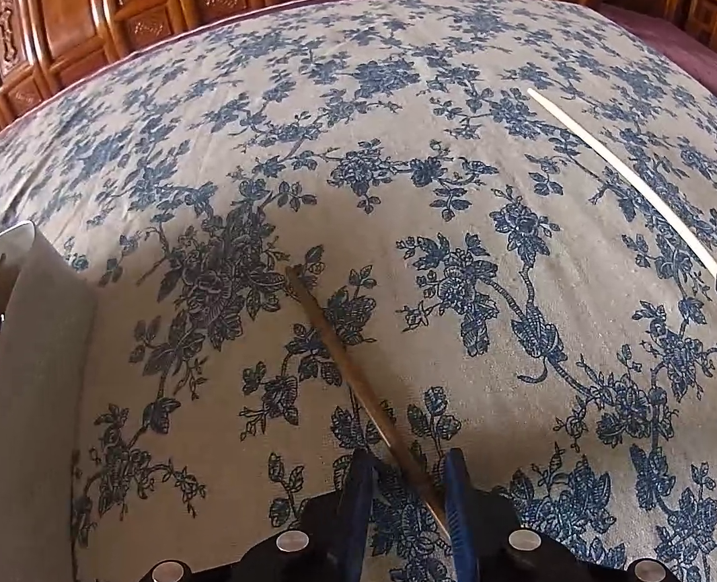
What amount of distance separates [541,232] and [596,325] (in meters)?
0.051

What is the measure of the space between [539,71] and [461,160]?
15.8 centimetres

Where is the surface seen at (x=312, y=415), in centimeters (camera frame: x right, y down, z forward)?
(-1.6, 4.2, 13.5)

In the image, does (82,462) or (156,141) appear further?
(156,141)

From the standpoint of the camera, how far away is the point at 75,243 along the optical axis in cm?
21.6

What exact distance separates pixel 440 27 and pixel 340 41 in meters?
0.101

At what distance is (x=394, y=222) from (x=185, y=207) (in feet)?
0.383

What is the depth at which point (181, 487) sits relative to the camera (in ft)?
0.410

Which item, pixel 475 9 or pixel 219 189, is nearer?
pixel 219 189

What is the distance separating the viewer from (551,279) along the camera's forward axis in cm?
15.7

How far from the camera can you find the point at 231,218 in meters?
0.201

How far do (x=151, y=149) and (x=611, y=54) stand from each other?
16.85 inches

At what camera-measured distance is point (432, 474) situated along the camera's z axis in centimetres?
11.9

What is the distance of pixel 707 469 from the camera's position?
101mm

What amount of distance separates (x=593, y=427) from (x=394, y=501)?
7.3cm

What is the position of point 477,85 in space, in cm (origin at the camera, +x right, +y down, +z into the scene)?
(7.9, -15.0, 26.1)

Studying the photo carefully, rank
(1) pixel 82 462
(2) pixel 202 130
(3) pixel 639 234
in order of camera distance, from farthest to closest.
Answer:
(2) pixel 202 130
(3) pixel 639 234
(1) pixel 82 462

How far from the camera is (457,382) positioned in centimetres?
13.6

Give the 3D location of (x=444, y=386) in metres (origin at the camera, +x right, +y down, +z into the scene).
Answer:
(0.029, 0.032, 0.136)

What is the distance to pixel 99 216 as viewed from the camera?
0.227m

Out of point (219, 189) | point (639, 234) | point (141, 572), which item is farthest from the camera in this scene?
point (219, 189)

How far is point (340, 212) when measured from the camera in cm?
19.2
